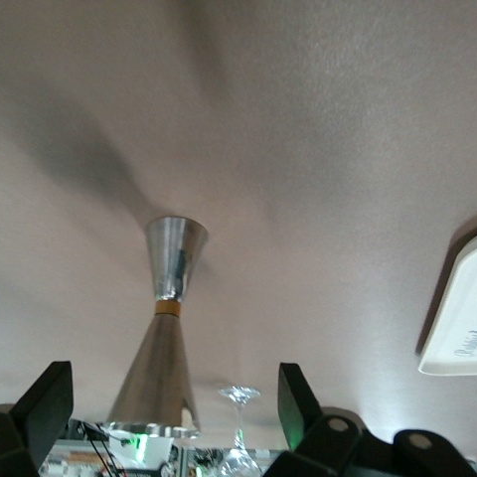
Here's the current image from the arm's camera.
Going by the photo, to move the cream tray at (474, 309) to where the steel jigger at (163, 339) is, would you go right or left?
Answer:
left
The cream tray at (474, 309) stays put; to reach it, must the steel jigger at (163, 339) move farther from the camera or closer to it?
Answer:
farther
